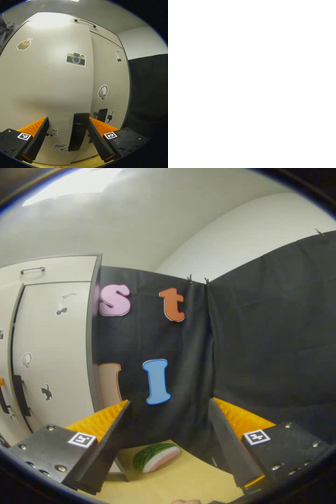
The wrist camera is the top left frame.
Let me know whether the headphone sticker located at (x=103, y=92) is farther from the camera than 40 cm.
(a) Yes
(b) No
(b)
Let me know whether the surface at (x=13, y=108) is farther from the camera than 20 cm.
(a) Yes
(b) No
(b)
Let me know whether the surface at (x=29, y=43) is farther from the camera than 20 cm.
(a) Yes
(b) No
(b)
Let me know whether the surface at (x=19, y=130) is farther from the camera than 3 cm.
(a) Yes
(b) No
(a)
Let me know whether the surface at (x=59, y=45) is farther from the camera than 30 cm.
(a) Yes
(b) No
(b)
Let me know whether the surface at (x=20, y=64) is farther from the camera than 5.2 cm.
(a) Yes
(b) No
(a)
